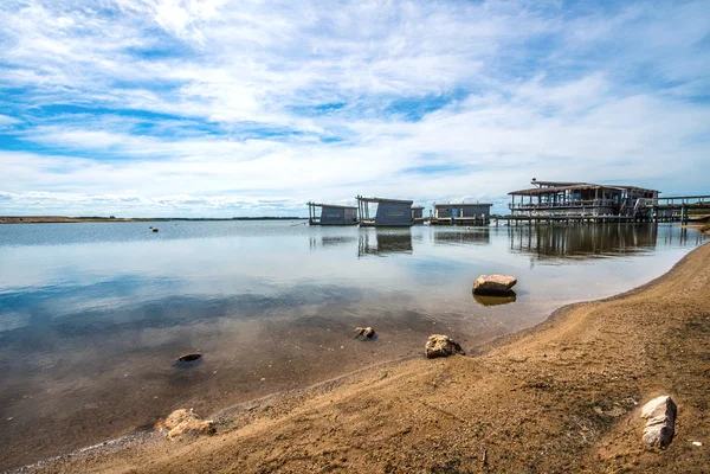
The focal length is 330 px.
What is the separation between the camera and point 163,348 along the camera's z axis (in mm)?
9234

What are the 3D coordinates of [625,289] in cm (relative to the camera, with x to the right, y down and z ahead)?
(1162, 226, 1425)

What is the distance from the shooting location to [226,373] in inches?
300

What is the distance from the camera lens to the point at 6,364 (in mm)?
8430

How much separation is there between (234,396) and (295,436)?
2.70m

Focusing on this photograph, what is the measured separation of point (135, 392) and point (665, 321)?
12578mm

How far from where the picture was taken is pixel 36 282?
62.6ft

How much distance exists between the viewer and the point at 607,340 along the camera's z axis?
7508 mm

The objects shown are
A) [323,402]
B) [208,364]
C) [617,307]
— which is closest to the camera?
[323,402]

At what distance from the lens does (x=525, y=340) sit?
28.8 ft

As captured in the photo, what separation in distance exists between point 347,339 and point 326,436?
5.01m

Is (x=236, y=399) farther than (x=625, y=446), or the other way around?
(x=236, y=399)

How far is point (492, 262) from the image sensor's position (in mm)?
23312

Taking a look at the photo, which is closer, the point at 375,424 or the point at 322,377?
the point at 375,424

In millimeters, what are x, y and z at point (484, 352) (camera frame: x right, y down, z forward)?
(3201, 2851, 8195)

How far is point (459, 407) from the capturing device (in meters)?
4.92

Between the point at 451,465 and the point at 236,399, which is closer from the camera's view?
the point at 451,465

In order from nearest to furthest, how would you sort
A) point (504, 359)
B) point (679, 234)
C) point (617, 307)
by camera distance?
1. point (504, 359)
2. point (617, 307)
3. point (679, 234)

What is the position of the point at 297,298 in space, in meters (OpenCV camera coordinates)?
(-2.49, 2.64, 14.39)

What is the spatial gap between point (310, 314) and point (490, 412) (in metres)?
8.12

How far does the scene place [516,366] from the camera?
632cm

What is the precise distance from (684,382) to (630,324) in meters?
3.98

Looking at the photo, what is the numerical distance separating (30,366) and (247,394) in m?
6.11
